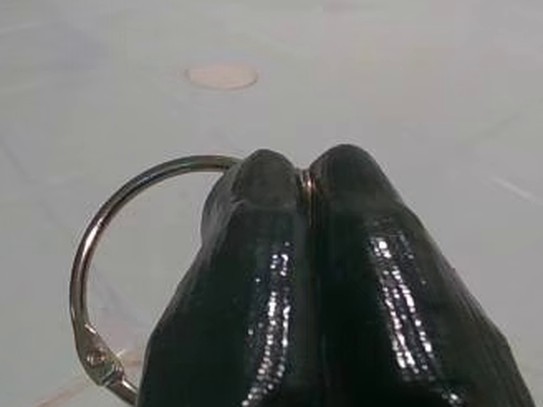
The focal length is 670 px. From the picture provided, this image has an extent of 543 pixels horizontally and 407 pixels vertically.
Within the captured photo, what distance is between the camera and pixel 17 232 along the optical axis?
28.7cm

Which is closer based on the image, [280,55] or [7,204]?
[7,204]

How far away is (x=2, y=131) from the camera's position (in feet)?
1.204

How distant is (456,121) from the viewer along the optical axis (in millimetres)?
436

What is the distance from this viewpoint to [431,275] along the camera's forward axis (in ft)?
0.229

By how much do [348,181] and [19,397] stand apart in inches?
6.54

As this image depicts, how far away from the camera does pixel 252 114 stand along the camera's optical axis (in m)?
0.415

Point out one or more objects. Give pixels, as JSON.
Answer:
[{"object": "metal key ring", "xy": [121, 257]}]

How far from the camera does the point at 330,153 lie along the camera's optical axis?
9.9cm

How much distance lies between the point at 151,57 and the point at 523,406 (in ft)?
1.489

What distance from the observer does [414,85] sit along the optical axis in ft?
1.596

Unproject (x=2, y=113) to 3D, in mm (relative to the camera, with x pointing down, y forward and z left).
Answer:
(-52, 386, 157)

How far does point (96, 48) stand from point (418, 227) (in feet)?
1.502

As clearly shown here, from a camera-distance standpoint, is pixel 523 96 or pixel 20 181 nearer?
pixel 20 181

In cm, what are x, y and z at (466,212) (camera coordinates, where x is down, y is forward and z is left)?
(0.4, 33.6, -9.5)

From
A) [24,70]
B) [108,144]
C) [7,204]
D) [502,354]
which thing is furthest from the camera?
[24,70]

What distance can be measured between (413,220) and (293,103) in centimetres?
36.5

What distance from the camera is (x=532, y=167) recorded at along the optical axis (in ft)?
1.265
